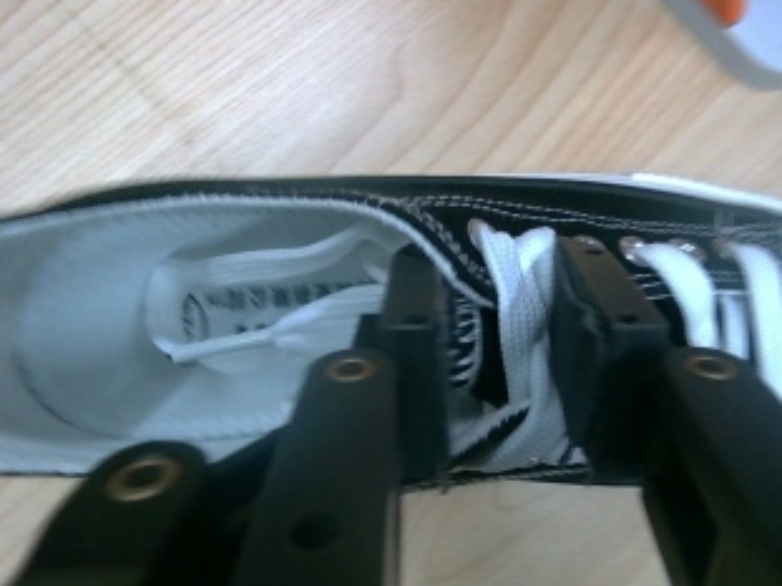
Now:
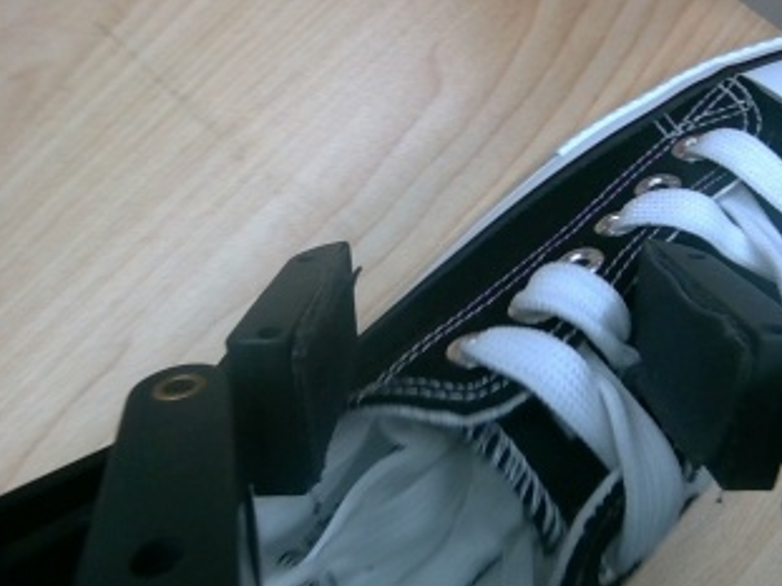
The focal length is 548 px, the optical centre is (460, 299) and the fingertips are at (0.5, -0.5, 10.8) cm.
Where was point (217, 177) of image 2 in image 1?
[164, 160]
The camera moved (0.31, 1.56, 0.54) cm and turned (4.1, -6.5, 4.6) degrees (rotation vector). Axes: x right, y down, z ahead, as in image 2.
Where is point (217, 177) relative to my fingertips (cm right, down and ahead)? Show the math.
Match in image 1: (164, 160)
Lens distortion: small
Corrected for the turn = (164, 160) rotated by (-4.1, 6.5, -4.6) degrees = (235, 227)
Disparity in y = 227 − 177 = 50 px
Pixels from centre = 227 − 299 = -72 px
Depth = (focal length × move down − pixels from centre × move ahead) ÷ disparity = (548 × 1.56 − (-72) × 0.54) ÷ 50 = (854.88 − (-38.88)) ÷ 50 = 893.76 ÷ 50 = 17.9 cm
Right of the camera = (x − centre x) × depth ÷ focal length = (217 − 460) × 17.9 ÷ 548 = -7.9 cm
Down from the camera = (y − centre y) × depth ÷ focal length = (177 − 299) × 17.9 ÷ 548 = -4.0 cm
From the fingertips = (right, down, depth) − fingertips = (-7.9, -4.0, 17.9) − (0.5, -0.5, 10.8) = (-8.4, -3.5, 7.1) cm
Is that point where the fingertips would close? no
